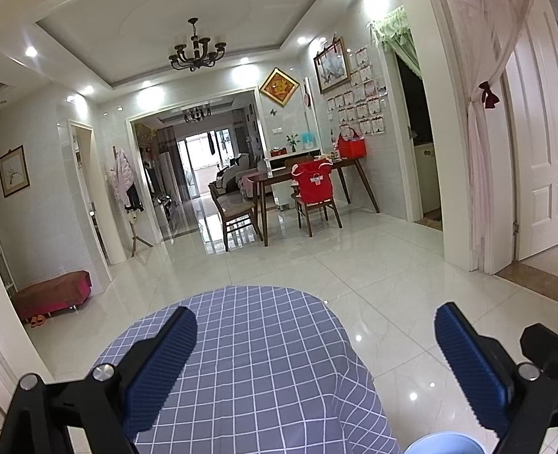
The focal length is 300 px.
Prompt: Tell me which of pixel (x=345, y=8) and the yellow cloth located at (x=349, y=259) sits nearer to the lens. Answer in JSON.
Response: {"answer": null}

Prompt: Can you see a grey checked cloth? Answer in JSON.
Response: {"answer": true}

